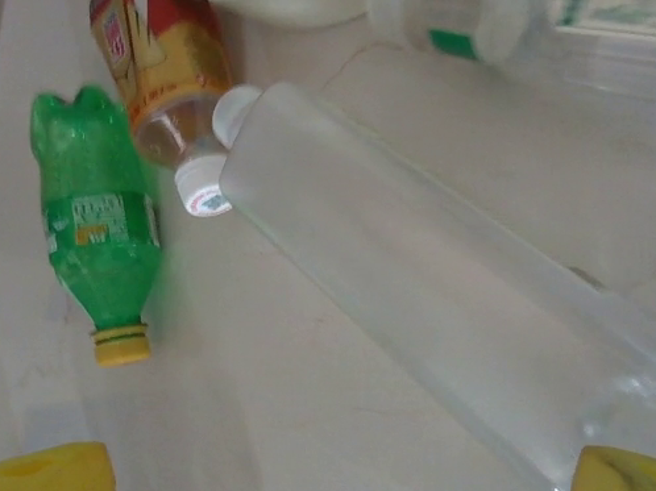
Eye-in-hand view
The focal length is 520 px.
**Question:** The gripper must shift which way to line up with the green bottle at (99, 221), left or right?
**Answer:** Left.

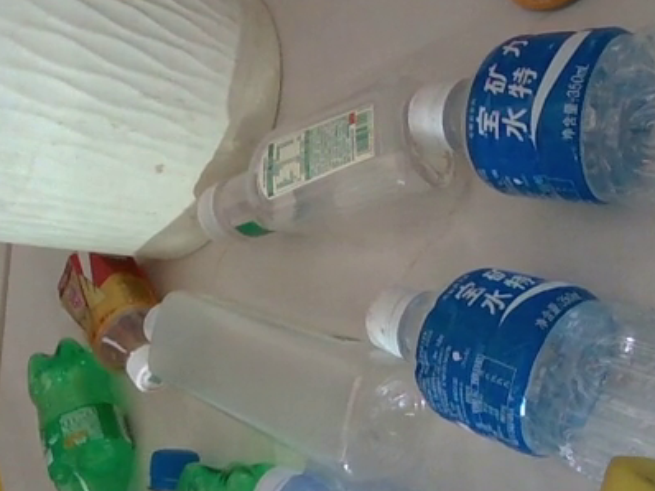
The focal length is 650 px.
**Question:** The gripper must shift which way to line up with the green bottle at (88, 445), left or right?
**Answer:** Left.

